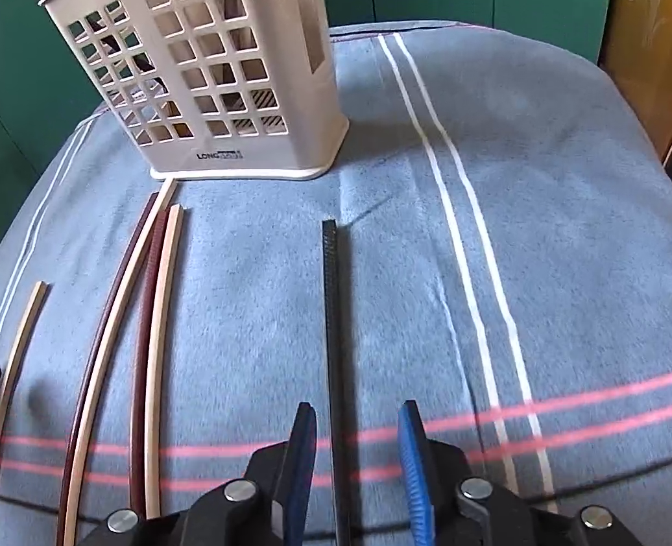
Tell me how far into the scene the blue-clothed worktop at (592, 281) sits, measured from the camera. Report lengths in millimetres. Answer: 155 mm.
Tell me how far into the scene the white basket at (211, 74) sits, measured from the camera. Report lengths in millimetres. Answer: 174 mm.
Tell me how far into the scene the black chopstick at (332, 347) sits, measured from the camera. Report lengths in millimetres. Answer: 160 mm.
